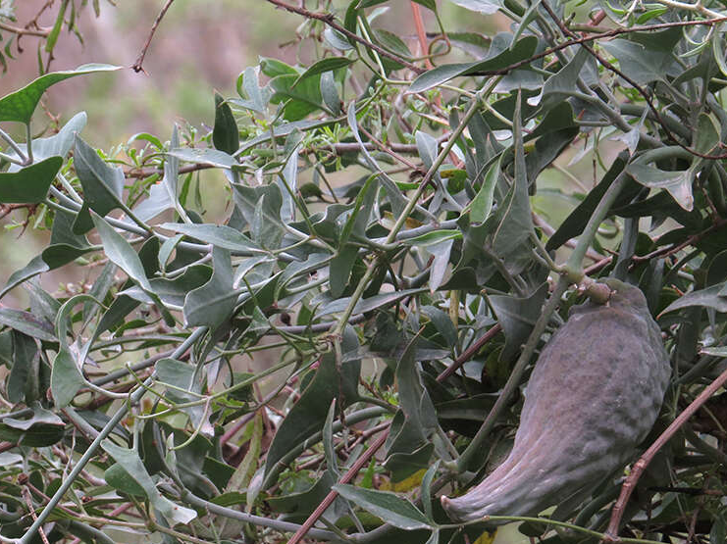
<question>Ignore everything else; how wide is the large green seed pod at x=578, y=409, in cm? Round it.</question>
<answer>4</answer>
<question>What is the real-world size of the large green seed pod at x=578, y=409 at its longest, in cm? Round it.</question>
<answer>10</answer>
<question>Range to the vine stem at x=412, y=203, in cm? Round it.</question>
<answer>53</answer>
